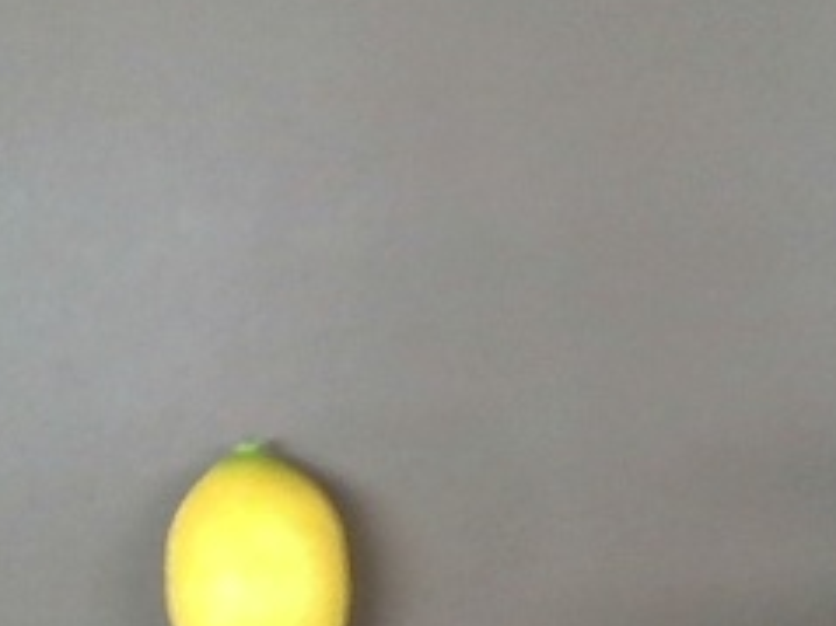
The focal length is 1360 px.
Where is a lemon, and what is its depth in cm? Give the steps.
Position in the image: (257, 575)
Edge pixels: (166, 571), (348, 571)
Apparent size = 348 - 166 = 182 px
Real size ≈ 6.5 cm
Depth = focal length × real size / apparent size = 1360 × 6.5 / 182 = 48.6 cm
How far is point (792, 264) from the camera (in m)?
0.509
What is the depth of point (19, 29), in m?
0.520
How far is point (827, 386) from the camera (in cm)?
51.2
